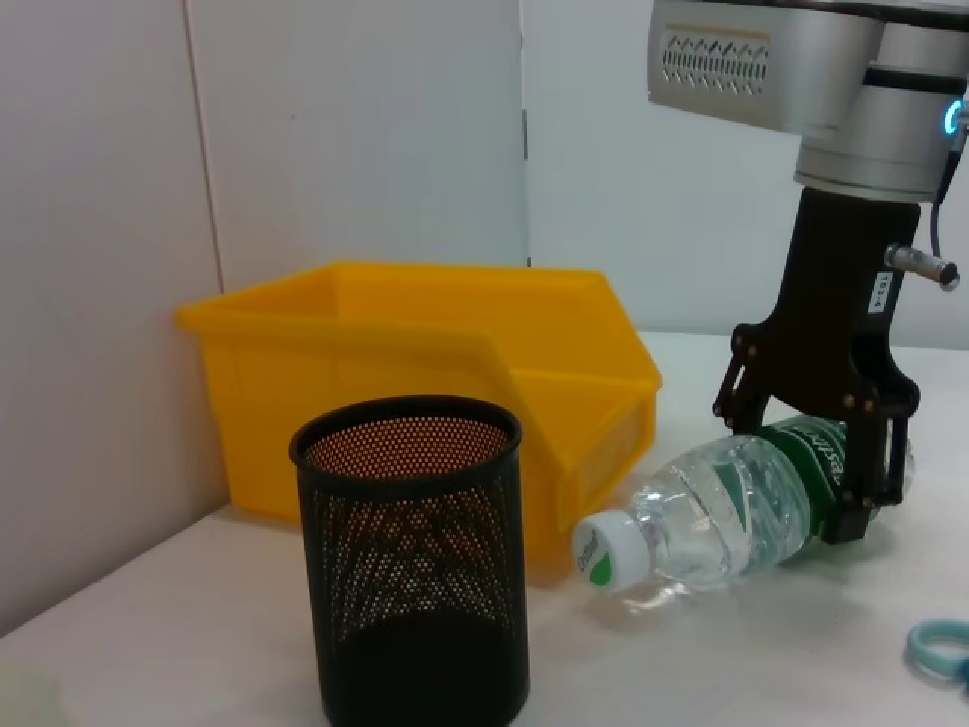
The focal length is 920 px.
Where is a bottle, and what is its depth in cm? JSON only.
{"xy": [712, 517], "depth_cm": 38.0}
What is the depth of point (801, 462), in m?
0.399
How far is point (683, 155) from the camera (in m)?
0.791
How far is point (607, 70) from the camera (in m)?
0.798
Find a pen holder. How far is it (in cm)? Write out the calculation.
Pixel: (412, 576)
Edges: (307, 566), (525, 558)
Size in the image = √((525 - 307)² + (566 - 558)²) = 218 px
Physical size ≈ 7.7 cm
Distance from the camera = focal length × physical size / size in the image = 920 × 7.7 / 218 = 32.5 cm
